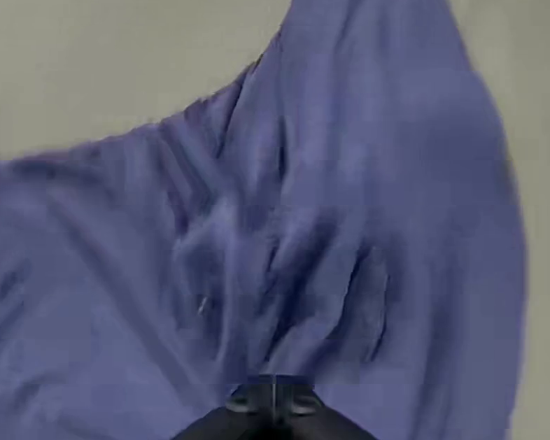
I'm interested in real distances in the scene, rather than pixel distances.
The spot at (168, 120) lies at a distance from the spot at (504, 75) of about 219 millimetres.
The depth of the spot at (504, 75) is 196 millimetres.
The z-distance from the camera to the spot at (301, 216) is 199 millimetres.
